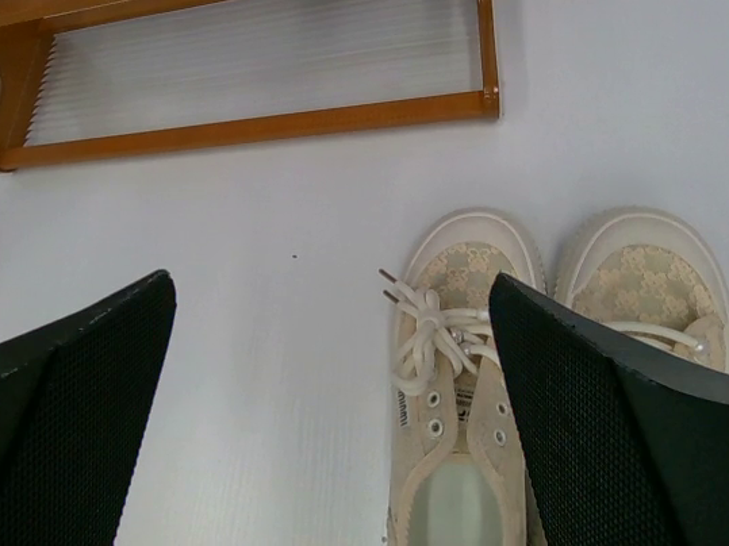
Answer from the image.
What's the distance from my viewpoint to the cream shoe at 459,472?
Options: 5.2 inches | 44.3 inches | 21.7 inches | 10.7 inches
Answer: 10.7 inches
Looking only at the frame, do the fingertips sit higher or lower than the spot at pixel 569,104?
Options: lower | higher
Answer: lower
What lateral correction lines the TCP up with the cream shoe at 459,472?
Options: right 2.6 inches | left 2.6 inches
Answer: right 2.6 inches
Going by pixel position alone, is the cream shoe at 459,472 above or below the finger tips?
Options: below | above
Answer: below
